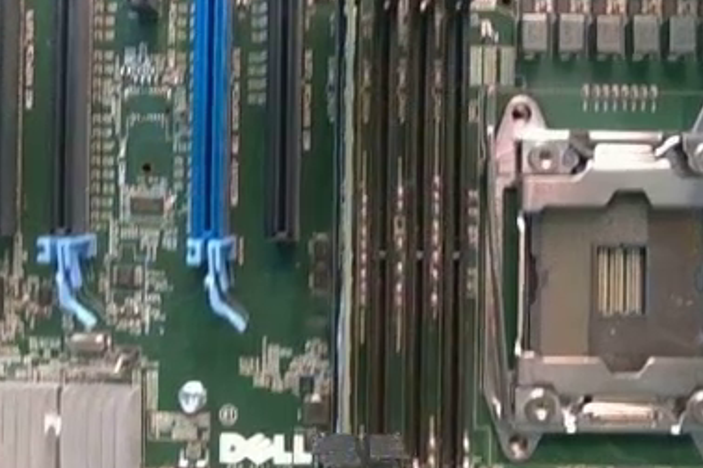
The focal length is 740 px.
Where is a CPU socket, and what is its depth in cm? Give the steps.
Location: (618, 322)
Edges: (619, 433), (624, 132)
Span in the image = sqrt((624 - 619)^2 + (433 - 132)^2) = 301 px
True span ≈ 8.5 cm
Distance = focal length * true span / span in the image = 740 * 8.5 / 301 = 20.9 cm
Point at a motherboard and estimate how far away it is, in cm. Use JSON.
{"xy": [395, 101], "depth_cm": 21.0}
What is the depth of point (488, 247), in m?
0.206
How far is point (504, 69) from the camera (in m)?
0.211
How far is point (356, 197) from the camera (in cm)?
20.8
